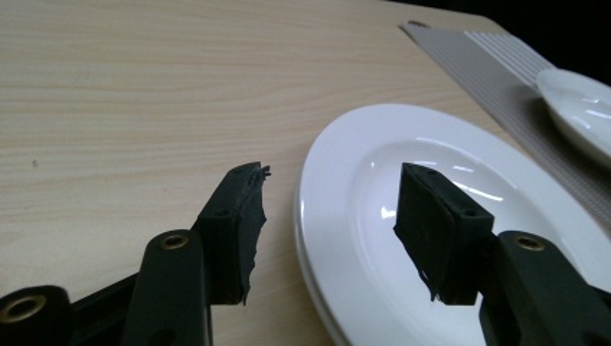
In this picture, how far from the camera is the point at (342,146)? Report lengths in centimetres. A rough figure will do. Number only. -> 19
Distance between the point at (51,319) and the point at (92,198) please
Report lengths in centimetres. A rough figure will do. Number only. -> 14
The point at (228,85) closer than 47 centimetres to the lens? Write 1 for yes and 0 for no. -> 1
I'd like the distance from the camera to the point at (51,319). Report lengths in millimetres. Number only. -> 55
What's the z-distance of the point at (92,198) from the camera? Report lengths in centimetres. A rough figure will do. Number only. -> 17
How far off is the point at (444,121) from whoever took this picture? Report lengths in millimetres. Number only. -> 241
